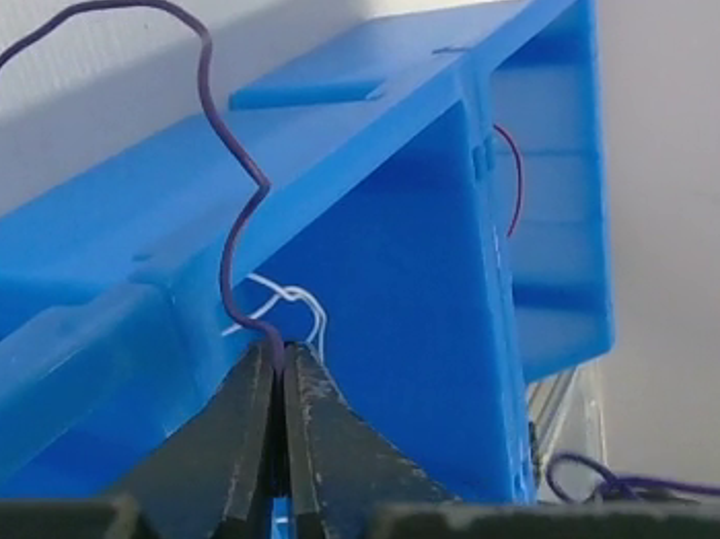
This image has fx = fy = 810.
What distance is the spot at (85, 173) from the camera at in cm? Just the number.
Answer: 26.0
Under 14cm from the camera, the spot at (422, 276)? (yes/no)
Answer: No
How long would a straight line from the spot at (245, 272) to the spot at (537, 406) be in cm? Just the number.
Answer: 59.1
